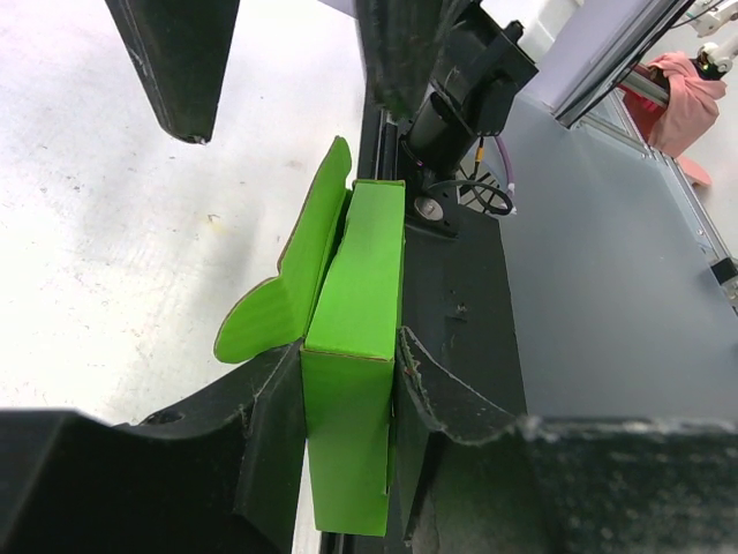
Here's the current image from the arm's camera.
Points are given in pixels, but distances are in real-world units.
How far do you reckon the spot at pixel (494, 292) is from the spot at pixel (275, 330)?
It comes to 32.1 centimeters.
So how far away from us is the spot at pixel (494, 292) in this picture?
40.2 centimeters.
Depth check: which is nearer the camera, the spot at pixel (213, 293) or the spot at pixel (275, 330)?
The spot at pixel (275, 330), I think.
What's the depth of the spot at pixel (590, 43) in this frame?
It's 62.6 centimeters away.
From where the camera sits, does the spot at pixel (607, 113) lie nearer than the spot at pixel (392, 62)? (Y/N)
N
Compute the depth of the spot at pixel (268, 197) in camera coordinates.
Maybe 35.5 centimeters.
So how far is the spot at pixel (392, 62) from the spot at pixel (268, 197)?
Roughly 27.0 centimeters.
